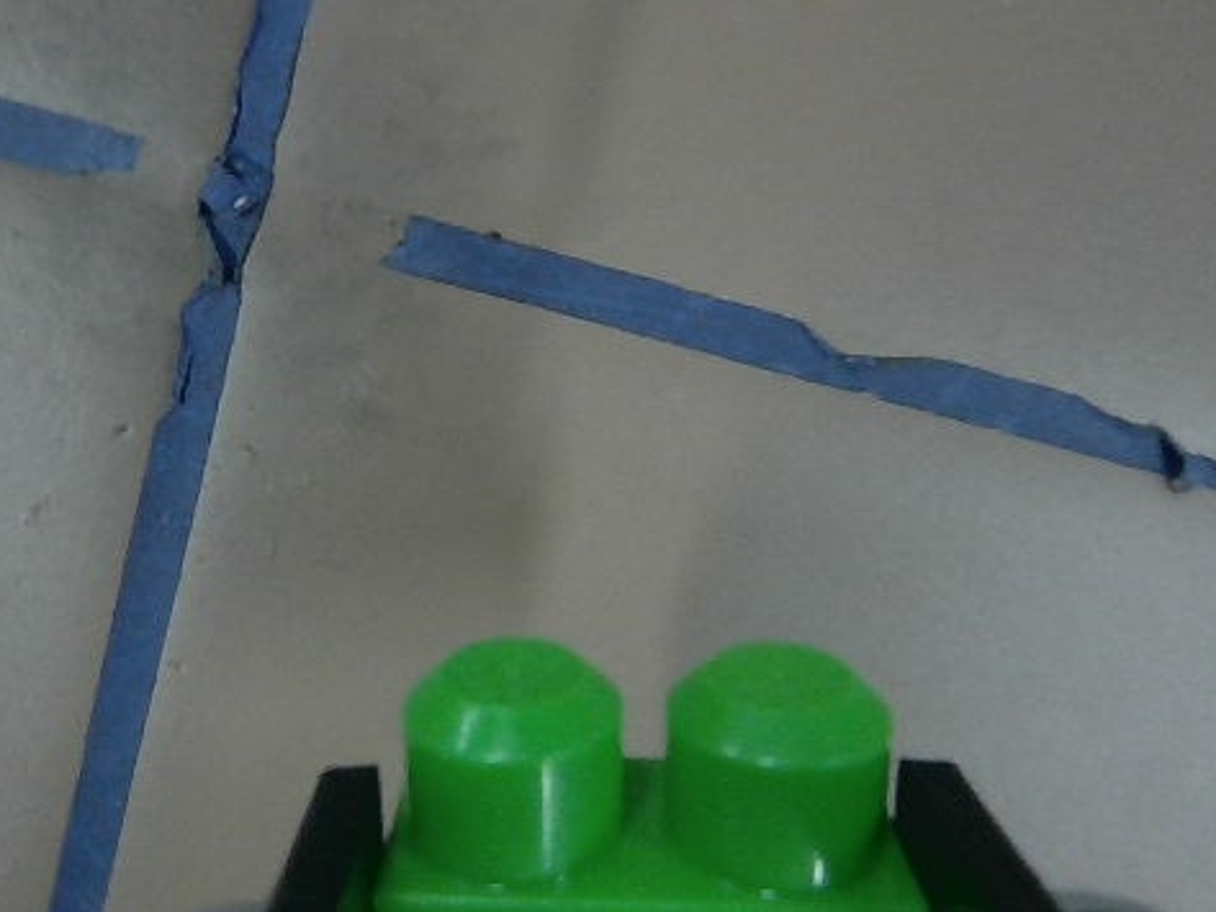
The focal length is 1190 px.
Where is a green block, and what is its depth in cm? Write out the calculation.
Position in the image: (590, 892)
Opposite edges: (397, 823), (885, 823)
Apparent span = 885 − 397 = 488 px
Actual span ≈ 5.9 cm
Depth = focal length × actual span ÷ apparent span = 1190 × 5.9 ÷ 488 = 14.4 cm
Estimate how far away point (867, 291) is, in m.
0.23
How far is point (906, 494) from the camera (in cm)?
23.6
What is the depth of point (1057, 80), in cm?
22.7
